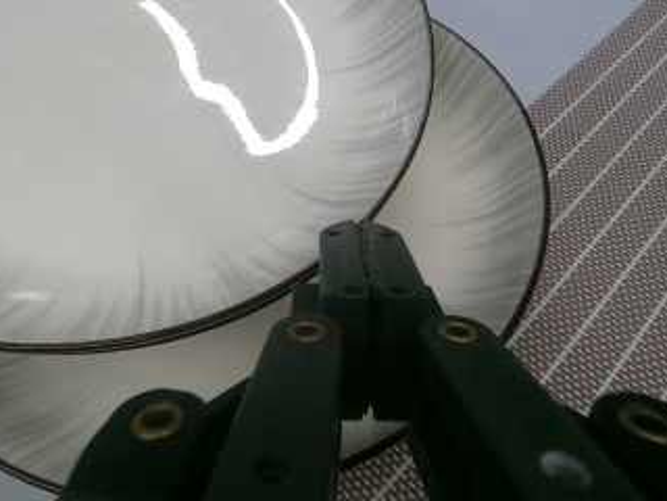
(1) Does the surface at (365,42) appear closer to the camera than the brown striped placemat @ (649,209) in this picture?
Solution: no
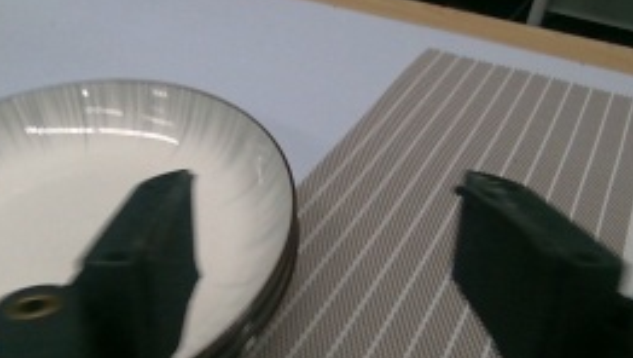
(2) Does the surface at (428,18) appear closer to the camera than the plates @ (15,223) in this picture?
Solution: no
